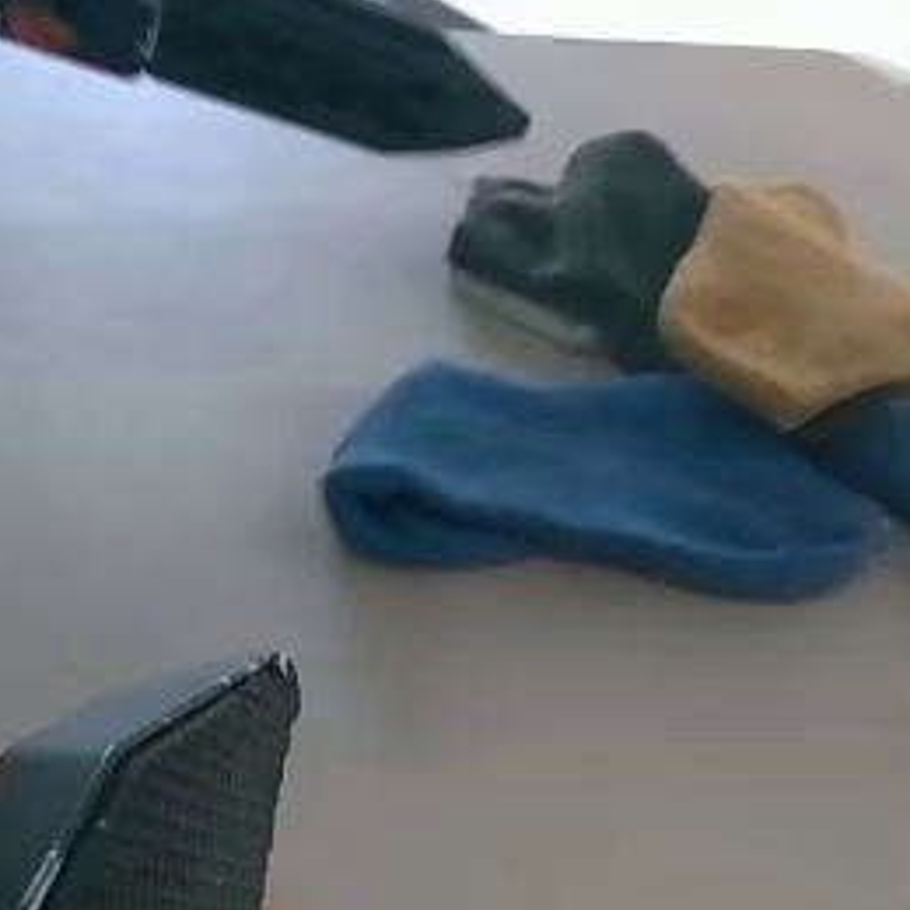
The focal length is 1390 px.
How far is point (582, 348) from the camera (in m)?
0.416
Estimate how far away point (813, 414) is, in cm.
36.6
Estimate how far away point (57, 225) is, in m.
0.411
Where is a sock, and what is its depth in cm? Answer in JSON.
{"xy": [467, 470], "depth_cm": 32.2}
